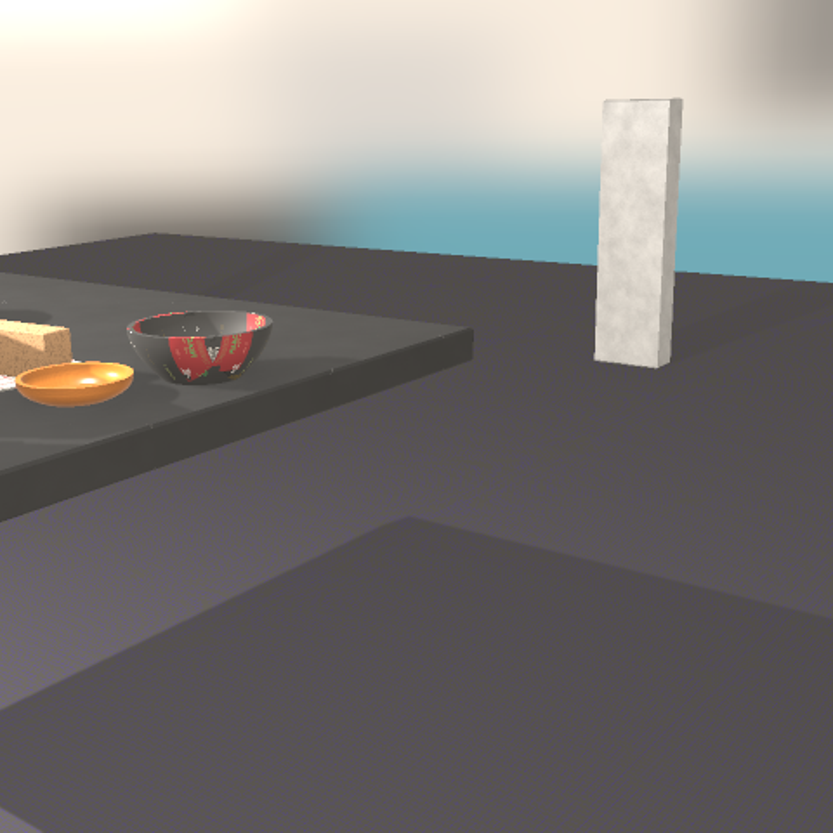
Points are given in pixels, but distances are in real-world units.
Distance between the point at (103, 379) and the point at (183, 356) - 6 centimeters
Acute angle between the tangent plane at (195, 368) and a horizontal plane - 53°
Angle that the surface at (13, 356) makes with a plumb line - 0°
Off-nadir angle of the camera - 75°
